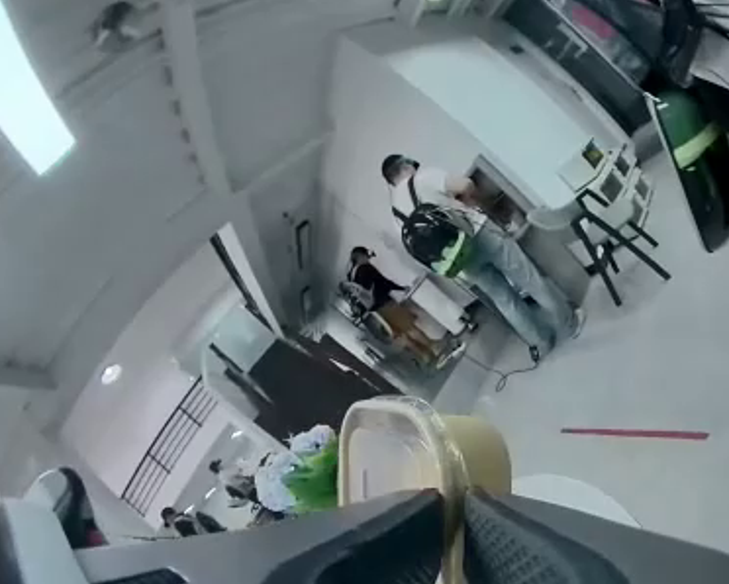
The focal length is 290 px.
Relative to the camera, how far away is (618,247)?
1.951m

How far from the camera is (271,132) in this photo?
2.768 meters

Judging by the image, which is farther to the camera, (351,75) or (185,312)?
(185,312)

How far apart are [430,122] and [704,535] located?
2.877 metres

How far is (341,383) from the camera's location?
17.533 feet

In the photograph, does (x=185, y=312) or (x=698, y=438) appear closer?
(x=698, y=438)

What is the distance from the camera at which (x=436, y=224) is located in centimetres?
165.1

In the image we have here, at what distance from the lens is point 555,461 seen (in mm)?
1051

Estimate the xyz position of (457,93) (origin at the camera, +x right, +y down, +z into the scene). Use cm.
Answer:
(66.1, -167.8, 221.7)

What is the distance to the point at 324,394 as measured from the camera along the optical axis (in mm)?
5412

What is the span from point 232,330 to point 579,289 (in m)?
6.379

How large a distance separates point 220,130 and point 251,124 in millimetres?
314

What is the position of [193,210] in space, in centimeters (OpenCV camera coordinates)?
(-149.2, -71.4, 257.4)

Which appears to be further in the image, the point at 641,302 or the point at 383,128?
the point at 383,128

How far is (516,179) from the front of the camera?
6.671 feet

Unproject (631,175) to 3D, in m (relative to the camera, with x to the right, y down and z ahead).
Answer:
(2.339, -1.220, 1.987)

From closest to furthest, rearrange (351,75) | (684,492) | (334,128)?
(684,492) → (351,75) → (334,128)

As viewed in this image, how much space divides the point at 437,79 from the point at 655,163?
9.352 feet

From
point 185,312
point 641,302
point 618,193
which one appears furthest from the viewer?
point 185,312

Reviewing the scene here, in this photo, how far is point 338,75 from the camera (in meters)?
2.588

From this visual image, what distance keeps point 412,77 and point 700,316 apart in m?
2.555

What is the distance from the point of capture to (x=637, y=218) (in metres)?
1.864

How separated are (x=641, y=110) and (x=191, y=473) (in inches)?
416.20
